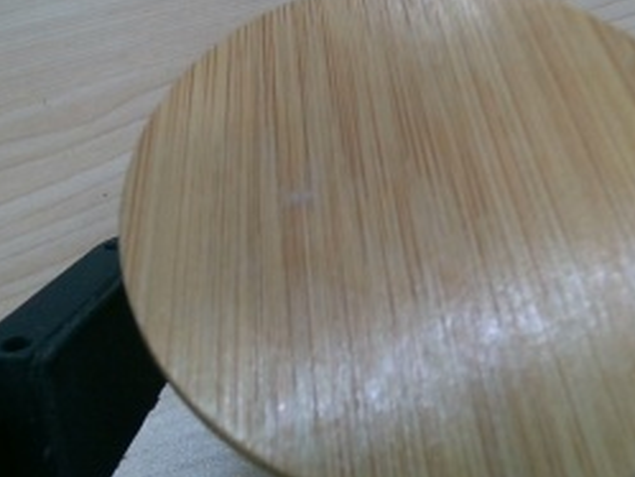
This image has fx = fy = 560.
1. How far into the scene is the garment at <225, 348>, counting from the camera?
can't see any garment
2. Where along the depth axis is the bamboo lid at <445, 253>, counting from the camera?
4.8cm
